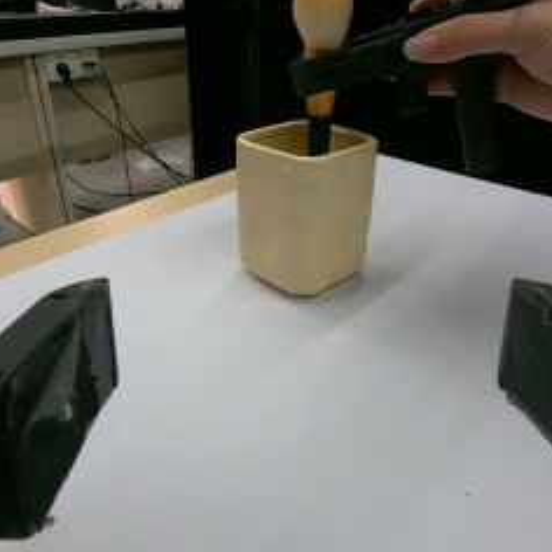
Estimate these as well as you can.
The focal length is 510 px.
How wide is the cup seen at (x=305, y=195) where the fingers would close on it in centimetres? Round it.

roughly 10 centimetres

